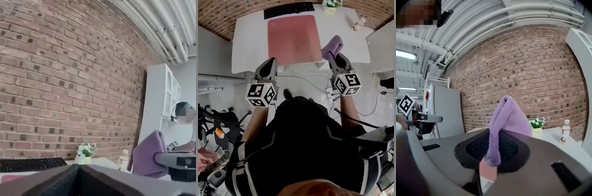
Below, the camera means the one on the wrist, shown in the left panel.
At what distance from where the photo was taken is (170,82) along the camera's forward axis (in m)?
1.419

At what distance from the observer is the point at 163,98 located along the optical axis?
4.088 feet

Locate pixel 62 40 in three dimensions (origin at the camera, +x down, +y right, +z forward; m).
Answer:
(-0.450, -0.249, 0.760)

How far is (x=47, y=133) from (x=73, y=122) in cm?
21.7

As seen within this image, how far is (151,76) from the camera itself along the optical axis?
1417 millimetres

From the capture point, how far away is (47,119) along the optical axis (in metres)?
0.673

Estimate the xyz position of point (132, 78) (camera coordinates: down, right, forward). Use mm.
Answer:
(-235, 418, 1335)

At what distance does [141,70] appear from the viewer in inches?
58.42

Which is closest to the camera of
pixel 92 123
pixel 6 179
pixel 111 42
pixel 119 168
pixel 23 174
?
pixel 6 179

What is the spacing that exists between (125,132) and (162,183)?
50.13 inches

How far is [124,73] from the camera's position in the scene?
123.0 cm

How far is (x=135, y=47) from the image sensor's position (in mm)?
1429

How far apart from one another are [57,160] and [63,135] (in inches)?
7.54

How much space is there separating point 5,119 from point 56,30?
728 millimetres

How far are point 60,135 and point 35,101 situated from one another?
31.2cm

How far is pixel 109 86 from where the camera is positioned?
3.519ft

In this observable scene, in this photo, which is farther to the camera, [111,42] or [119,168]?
[111,42]

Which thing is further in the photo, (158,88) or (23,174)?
(158,88)

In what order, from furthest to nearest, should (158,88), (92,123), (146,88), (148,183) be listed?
(146,88) → (158,88) → (92,123) → (148,183)

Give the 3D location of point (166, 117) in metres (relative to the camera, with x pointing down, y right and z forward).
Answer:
(0.225, 0.863, 1.281)

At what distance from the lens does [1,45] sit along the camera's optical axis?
479mm

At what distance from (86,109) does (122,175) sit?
82.1cm

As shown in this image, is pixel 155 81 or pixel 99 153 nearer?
pixel 99 153
